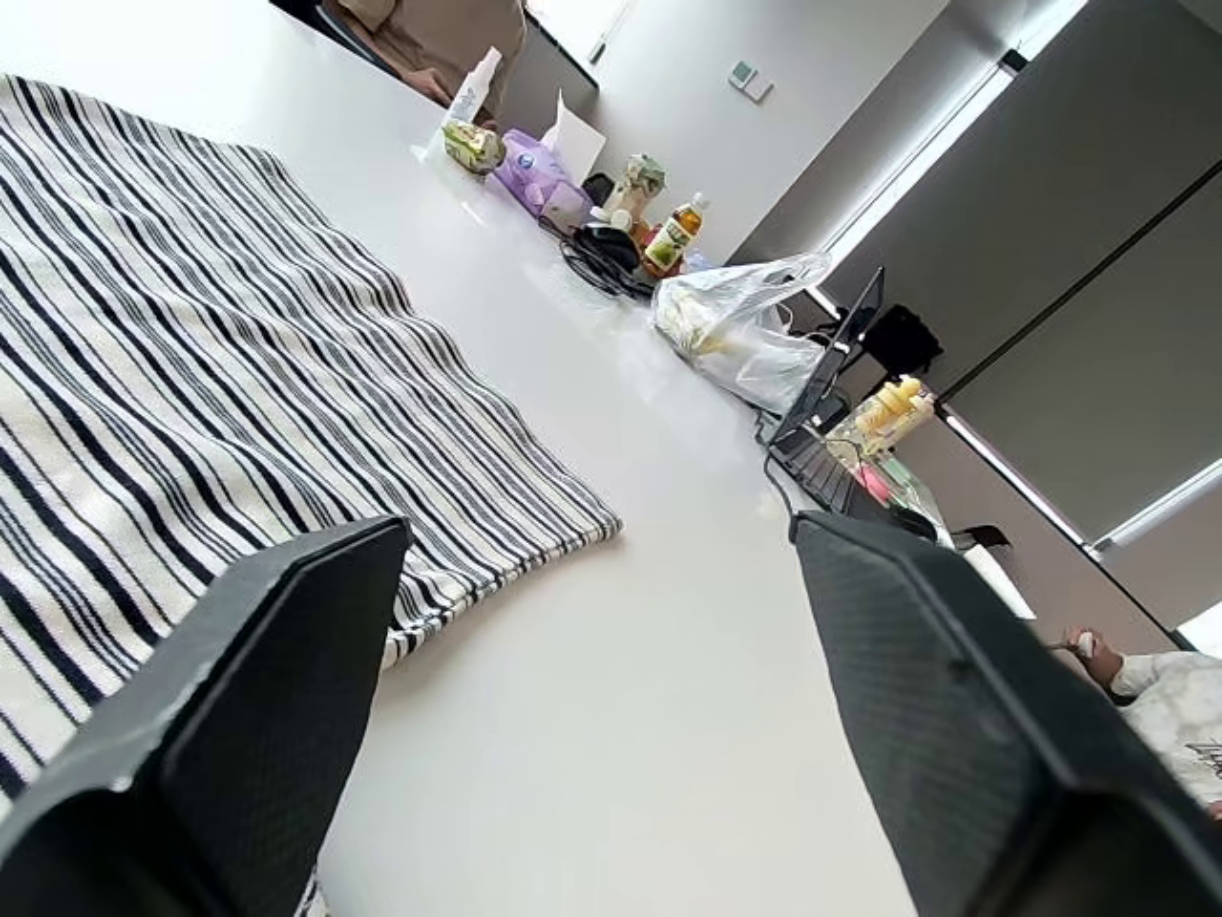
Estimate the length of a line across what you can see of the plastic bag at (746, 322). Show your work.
True size ≈ 18.8 cm
Edges: (737, 267), (760, 405)
Size in the image = √((760 − 737)² + (405 − 267)²) = 140 px
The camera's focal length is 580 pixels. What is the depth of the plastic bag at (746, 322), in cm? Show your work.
Distance = focal length × true size / size in the image = 580 × 18.8 / 140 = 77.9 cm
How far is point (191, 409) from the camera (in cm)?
19.3
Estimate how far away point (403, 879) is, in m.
0.14
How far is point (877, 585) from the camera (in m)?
0.07
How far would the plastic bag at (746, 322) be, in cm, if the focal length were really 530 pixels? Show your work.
Distance = focal length × true size / size in the image = 530 × 18.8 / 140 = 71.2 cm
